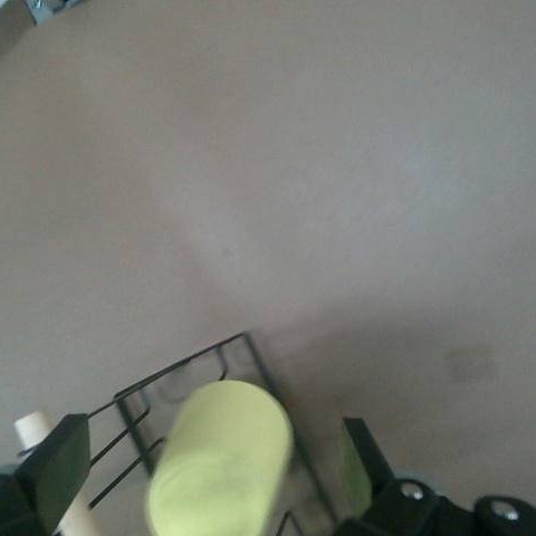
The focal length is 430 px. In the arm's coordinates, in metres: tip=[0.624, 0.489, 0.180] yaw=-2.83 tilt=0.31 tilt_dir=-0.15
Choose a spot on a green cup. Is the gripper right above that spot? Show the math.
Green cup: at (220, 468)
Spot straight below the gripper: (295, 349)
Offset right in the image: about -0.007 m
Offset up in the image: about -0.025 m
Image right, in the arm's axes = (cos(yaw), sin(yaw)) = (cos(-2.83), sin(-2.83)) = (-0.952, -0.307)
Image up, in the arm's axes = (-sin(yaw), cos(yaw)) = (0.307, -0.952)
Move = offset right * image right + offset up * image up = -0.007 * (-0.952, -0.307) + (-0.025) * (0.307, -0.952) = (-0.001, 0.026) m
Goal = tip + move = (0.624, 0.489) + (-0.001, 0.026) = (0.623, 0.515) m
Length of the move = sqrt((-0.001)^2 + 0.026^2) = 0.026 m
Lined up (within 0.02 m)? 0.026 >= 0.02, so no
